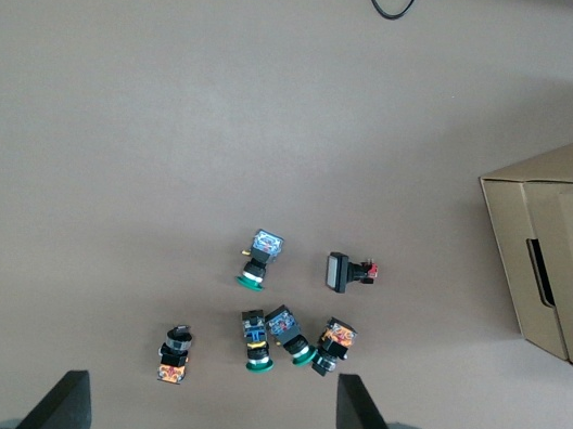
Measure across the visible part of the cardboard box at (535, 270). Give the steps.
Real size ≈ 24.8 cm
Edge pixels: (535, 157), (535, 343)
Size in the image = 343 − 157 = 186 px
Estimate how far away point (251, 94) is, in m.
0.547
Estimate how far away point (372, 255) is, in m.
0.575
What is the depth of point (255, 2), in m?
0.533
